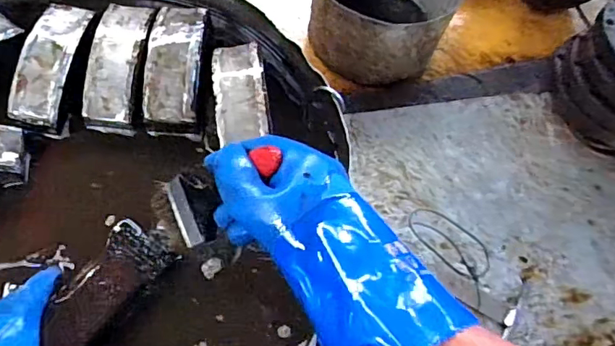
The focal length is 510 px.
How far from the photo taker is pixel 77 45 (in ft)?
1.825

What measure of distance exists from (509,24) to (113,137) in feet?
3.022

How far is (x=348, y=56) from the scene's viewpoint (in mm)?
999

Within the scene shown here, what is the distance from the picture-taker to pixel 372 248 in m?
0.337

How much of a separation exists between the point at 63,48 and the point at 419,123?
68.7 cm

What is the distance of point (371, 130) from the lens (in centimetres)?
100.8

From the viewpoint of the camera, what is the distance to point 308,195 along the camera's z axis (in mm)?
351

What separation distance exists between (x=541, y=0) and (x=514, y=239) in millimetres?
517

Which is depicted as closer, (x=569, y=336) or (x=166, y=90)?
(x=166, y=90)

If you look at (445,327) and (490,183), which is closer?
(445,327)

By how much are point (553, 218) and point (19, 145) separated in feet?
3.005

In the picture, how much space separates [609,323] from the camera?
0.975 m

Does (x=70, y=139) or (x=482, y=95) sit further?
(x=482, y=95)

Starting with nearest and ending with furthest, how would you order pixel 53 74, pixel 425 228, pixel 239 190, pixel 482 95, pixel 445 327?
pixel 445 327
pixel 239 190
pixel 53 74
pixel 425 228
pixel 482 95

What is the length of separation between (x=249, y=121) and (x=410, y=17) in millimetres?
730

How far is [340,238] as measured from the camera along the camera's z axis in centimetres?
33.7

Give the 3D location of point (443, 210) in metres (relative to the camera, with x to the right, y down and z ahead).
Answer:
(0.246, 0.068, 0.974)

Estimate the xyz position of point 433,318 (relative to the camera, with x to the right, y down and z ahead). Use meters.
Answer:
(0.074, 0.087, 0.318)

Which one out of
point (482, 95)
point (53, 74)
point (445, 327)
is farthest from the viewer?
point (482, 95)

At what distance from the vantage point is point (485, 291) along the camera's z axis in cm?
94.4

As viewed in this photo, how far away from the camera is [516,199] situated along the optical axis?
1014 millimetres

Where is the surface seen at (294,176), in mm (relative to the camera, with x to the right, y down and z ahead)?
(-11, 2, 359)

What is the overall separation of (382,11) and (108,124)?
78.7 centimetres
